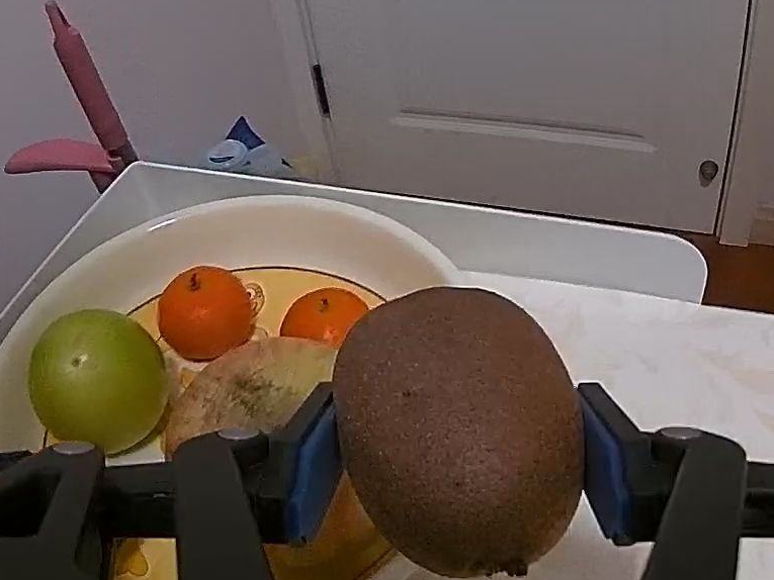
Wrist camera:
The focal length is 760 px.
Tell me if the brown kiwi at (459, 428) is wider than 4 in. No
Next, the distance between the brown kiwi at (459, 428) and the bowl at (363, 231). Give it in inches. 8.2 in
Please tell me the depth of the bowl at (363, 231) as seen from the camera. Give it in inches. 12.4 in
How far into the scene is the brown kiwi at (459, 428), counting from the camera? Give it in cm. 11.2 cm
